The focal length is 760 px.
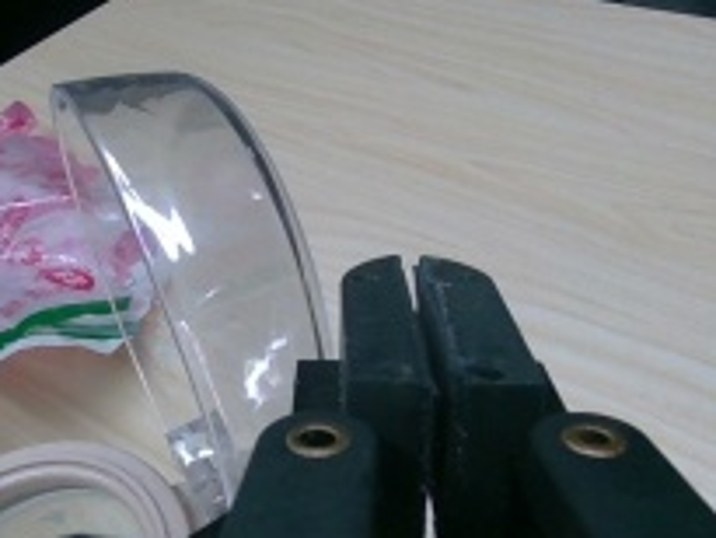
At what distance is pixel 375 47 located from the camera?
469 millimetres

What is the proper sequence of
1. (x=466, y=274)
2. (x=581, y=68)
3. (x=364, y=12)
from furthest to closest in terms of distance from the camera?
(x=364, y=12) → (x=581, y=68) → (x=466, y=274)

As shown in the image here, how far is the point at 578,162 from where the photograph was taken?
35.8 centimetres

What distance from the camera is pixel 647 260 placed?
307mm

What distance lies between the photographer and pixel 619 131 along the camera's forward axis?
1.211 ft

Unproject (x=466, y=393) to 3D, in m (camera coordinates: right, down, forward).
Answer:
(0.011, 0.013, 0.077)

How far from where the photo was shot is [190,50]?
1.680 ft

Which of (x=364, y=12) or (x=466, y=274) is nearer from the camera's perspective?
(x=466, y=274)

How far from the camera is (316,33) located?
0.495 metres

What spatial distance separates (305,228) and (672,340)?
0.547ft

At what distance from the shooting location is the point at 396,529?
0.262 ft

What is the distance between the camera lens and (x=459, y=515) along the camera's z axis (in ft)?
0.261

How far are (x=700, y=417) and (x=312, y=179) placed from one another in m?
0.211

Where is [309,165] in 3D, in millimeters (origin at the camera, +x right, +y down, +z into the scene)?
(-25, -53, 392)

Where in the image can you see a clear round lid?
(190, 249)

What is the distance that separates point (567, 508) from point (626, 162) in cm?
31.5

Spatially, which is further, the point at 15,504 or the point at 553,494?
the point at 15,504

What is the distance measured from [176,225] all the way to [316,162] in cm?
29.1
